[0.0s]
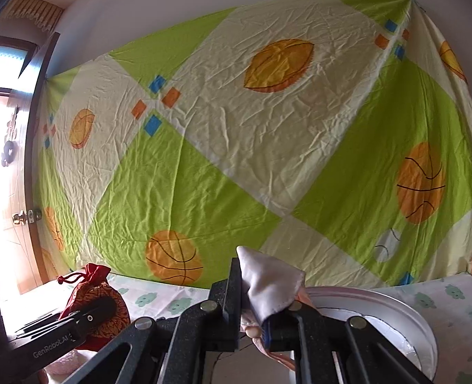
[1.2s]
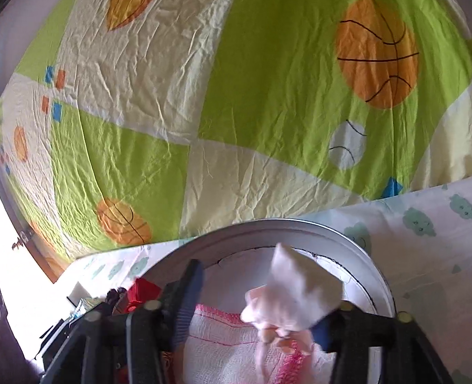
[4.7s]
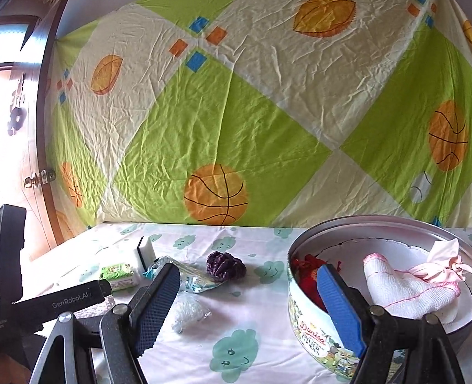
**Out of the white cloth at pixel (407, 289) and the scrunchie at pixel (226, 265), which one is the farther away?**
For the white cloth at pixel (407, 289) versus the scrunchie at pixel (226, 265), the deeper object is the scrunchie.

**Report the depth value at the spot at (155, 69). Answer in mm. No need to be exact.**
Judging by eye, the spot at (155, 69) is 406 mm from the camera.

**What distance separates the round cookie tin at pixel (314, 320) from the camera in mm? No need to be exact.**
The photo places the round cookie tin at pixel (314, 320) at a depth of 138 mm.

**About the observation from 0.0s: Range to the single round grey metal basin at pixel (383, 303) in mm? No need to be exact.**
The distance from the camera to the single round grey metal basin at pixel (383, 303) is 220 mm.

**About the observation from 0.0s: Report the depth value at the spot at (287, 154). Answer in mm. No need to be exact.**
From the lens, the spot at (287, 154) is about 360 mm away.

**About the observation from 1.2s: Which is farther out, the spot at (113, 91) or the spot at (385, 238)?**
Measured from the camera, the farther of the spot at (113, 91) and the spot at (385, 238) is the spot at (113, 91).

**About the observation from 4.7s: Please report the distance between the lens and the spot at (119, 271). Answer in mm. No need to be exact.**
The depth of the spot at (119, 271) is 275 mm.

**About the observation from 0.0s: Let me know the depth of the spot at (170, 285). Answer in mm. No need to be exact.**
Seen from the camera, the spot at (170, 285) lies at a depth of 464 mm.

